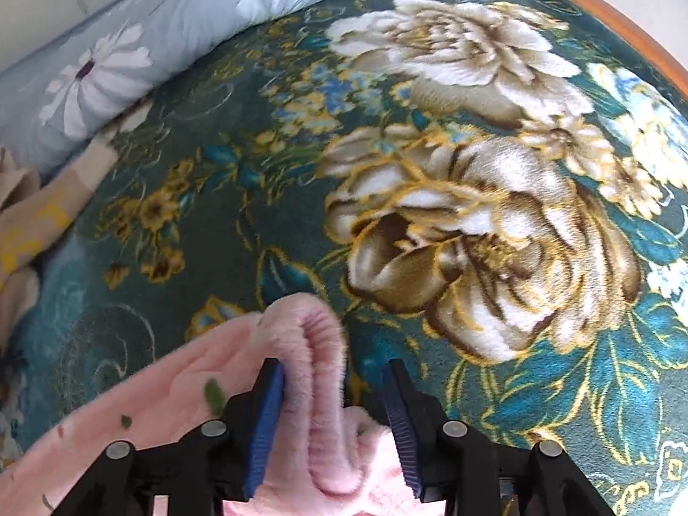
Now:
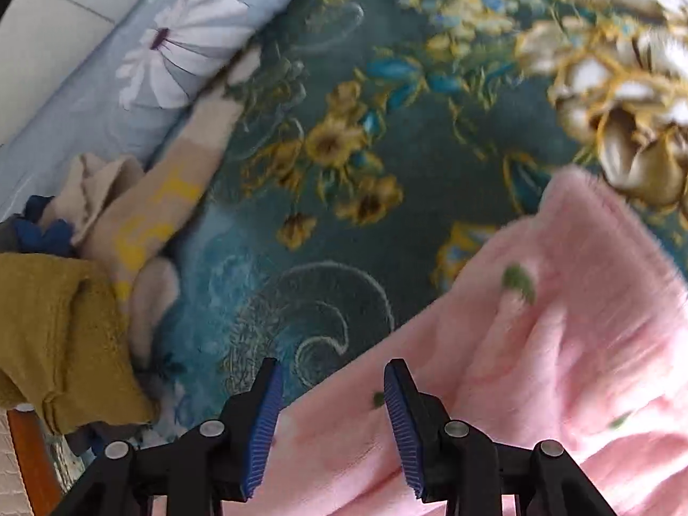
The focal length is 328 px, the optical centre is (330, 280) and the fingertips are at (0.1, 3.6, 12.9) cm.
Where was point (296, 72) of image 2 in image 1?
[162, 137]
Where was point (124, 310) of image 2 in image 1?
out of view
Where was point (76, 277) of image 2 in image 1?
out of view
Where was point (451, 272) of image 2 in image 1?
[198, 332]
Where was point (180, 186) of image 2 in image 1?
[56, 212]
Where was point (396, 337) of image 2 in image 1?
[146, 375]
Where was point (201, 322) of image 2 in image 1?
[45, 330]
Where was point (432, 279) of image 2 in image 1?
[184, 335]
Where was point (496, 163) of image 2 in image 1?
[255, 254]
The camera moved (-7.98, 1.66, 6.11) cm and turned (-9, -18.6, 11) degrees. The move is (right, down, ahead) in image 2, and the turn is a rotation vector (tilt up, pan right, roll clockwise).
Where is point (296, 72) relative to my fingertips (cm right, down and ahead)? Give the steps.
In image 1: (162, 137)
Lens distortion: too large to triangulate
Depth by eye ≈ 25.0 cm
Right of the camera ≈ -3.1 cm
Down from the camera ≈ -18.6 cm
Offset = (right, down, depth) - fingertips = (-3.1, -18.6, 25.0) - (0.1, 3.6, 12.9) = (-3.2, -22.2, 12.1) cm
Between the fingers? no
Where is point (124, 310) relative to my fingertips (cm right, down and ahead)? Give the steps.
In image 1: out of view, so can't triangulate
Depth by eye ≈ 25.3 cm
Right of the camera ≈ -18.5 cm
Down from the camera ≈ 2.7 cm
Offset = (right, down, depth) - fingertips = (-18.5, 2.7, 25.3) - (0.1, 3.6, 12.9) = (-18.6, -0.9, 12.4) cm
Between the fingers? no
